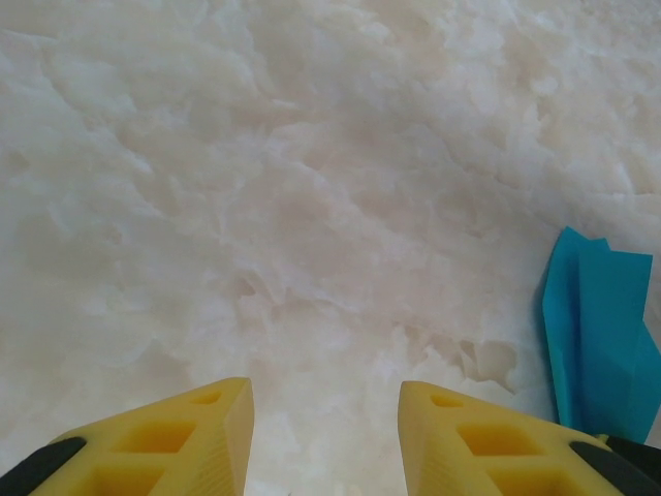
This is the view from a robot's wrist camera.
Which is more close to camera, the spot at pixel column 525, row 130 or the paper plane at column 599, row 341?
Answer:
paper plane at column 599, row 341
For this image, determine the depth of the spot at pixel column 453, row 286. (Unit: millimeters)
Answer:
241
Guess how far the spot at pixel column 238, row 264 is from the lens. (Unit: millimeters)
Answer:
208
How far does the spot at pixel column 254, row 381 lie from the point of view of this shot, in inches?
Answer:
7.9
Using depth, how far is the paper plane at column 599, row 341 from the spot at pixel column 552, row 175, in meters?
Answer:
0.114
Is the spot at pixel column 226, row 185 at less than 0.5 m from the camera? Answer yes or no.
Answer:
Yes
